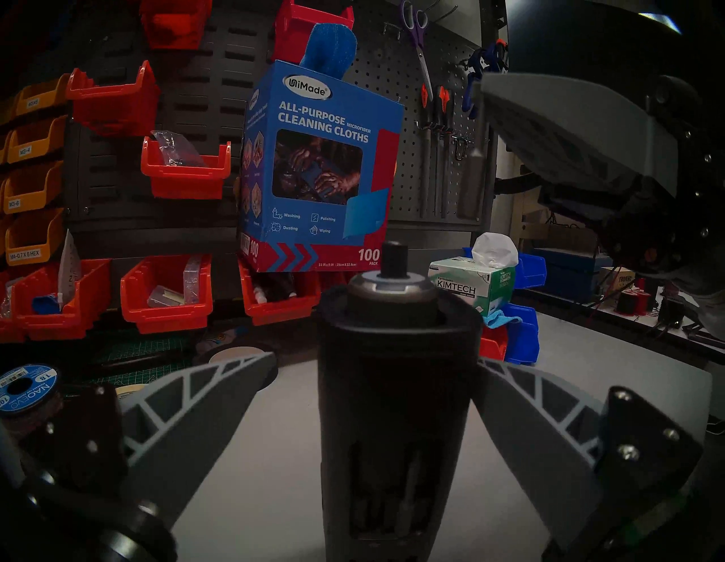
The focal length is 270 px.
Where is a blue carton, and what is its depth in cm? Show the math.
Position in the image: (321, 135)
Edge pixels: (302, 270), (330, 77)
Apparent size = √((330 - 302)² + (270 - 77)²) = 195 px
True size ≈ 23.3 cm
Distance = focal length × true size / apparent size = 270 × 23.3 / 195 = 32.3 cm
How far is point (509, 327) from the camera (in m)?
0.442
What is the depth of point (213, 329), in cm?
49.5
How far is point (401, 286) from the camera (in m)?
0.088
